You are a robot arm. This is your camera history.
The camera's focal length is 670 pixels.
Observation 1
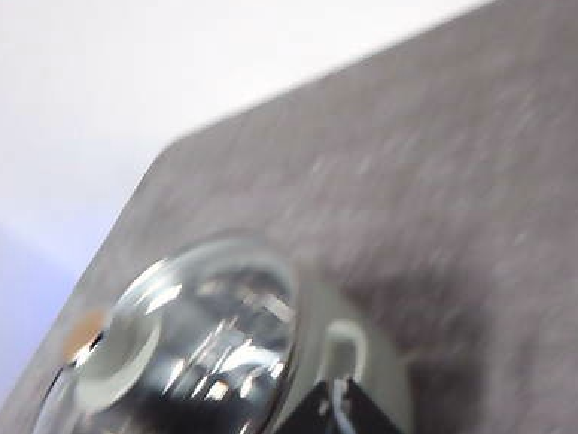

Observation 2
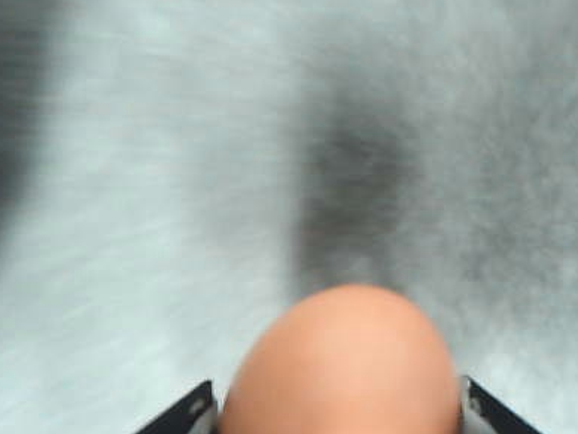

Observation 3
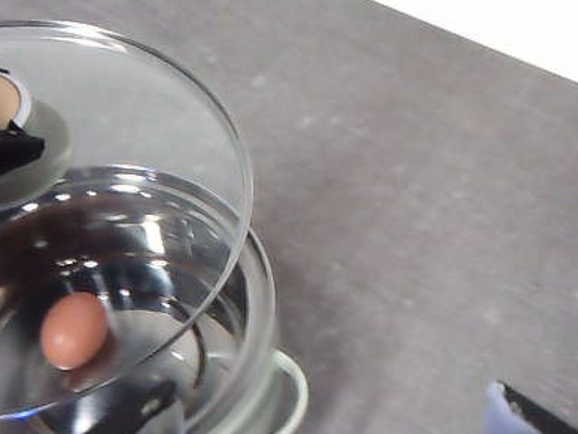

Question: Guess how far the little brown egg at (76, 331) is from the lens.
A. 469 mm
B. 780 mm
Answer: A

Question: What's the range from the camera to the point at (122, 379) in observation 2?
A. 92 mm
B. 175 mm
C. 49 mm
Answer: B

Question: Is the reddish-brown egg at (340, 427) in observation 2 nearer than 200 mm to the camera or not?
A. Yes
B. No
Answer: A

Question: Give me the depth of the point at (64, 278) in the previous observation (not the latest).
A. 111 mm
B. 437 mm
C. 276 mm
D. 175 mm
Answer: D

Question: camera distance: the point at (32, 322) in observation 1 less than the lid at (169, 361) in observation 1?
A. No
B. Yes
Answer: A

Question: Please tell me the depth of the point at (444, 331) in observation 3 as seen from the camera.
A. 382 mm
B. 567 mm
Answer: B

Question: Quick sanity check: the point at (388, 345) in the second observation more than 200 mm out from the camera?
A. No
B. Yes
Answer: A

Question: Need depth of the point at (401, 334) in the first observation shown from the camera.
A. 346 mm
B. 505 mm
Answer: B

